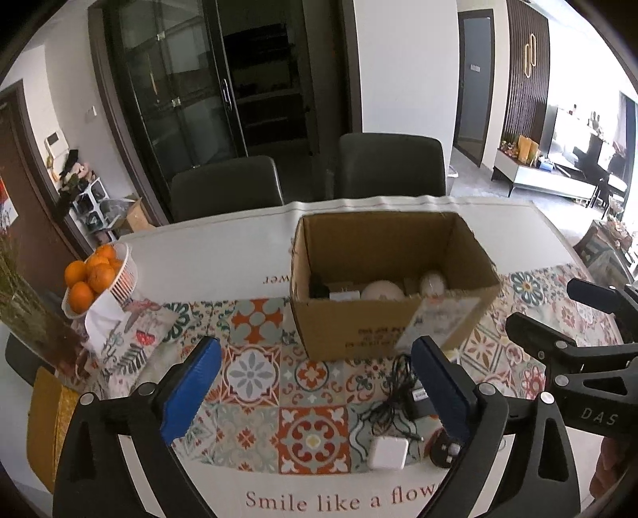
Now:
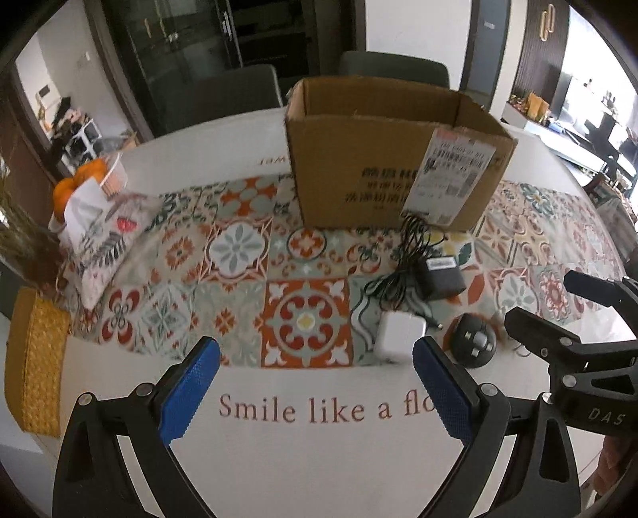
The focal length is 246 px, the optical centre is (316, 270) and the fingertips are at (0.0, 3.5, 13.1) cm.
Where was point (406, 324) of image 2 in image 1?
[392, 446]
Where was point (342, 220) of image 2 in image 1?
[342, 356]
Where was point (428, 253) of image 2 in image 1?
[414, 386]
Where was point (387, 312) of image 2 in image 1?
[377, 437]
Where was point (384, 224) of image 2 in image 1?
[378, 355]
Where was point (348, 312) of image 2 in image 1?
[347, 433]
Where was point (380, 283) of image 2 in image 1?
[372, 410]
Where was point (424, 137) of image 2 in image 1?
[412, 307]
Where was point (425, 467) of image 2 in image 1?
out of view
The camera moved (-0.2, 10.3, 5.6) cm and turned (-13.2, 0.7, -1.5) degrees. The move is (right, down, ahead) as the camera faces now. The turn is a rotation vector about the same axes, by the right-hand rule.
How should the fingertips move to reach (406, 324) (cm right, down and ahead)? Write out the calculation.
Match in image 1: (392, 446)
Lens distortion: too large to triangulate
Depth by eye ≈ 21.6 cm
Right of the camera ≈ 8.5 cm
Down from the camera ≈ 5.0 cm
Offset = (right, down, depth) - fingertips = (8.5, 5.0, 21.6) - (0.0, 3.5, 13.1) = (8.5, 1.5, 8.5) cm
Would the fingertips close on that exact spot? no
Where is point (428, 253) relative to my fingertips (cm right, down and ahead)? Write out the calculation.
Match in image 1: (414, 386)
Lens distortion: too large to triangulate
Depth by eye ≈ 28.4 cm
Right of the camera ≈ 14.0 cm
Down from the camera ≈ -2.2 cm
Offset = (right, down, depth) - fingertips = (14.0, -2.2, 28.4) - (0.0, 3.5, 13.1) = (14.0, -5.7, 15.3) cm
Would the fingertips close on that exact spot? no
